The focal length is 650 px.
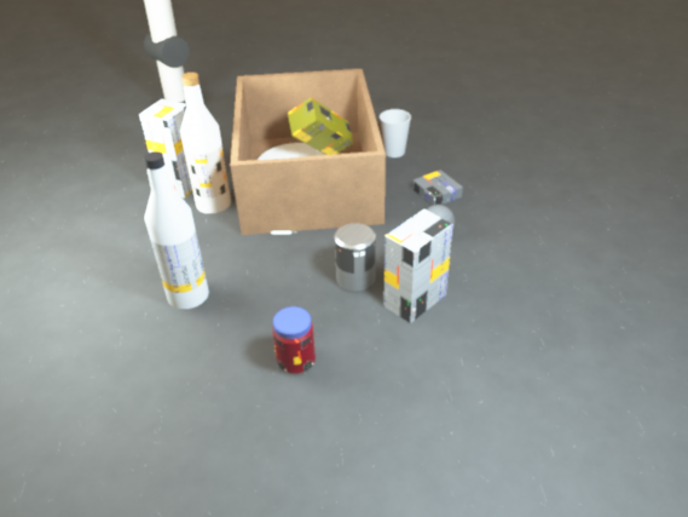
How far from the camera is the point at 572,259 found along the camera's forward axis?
1.264 meters

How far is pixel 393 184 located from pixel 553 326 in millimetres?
518

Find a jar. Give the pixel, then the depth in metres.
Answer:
(294, 340), 1.014 metres

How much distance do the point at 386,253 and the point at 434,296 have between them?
13.8 centimetres

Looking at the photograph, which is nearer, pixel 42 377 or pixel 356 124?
pixel 42 377

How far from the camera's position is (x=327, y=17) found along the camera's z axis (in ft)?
7.547

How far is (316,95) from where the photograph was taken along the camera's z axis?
1.582 m

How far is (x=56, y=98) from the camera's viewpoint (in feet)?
6.100

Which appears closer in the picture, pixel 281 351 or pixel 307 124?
pixel 281 351

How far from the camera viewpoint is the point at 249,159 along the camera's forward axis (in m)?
1.551

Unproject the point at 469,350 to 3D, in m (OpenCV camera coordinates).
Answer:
(0.213, 0.155, 1.094)

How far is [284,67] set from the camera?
6.515ft

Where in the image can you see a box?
(319, 127)

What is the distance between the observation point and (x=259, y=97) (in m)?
1.573

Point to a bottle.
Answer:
[203, 151]

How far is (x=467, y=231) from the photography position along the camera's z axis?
134.0 cm

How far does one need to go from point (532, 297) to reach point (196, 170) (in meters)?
0.718

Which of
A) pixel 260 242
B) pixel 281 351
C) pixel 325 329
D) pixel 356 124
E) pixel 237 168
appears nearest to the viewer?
pixel 281 351

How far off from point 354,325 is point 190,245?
1.041 ft

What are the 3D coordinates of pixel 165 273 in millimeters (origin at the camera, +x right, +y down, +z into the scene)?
(-314, 25, 1140)
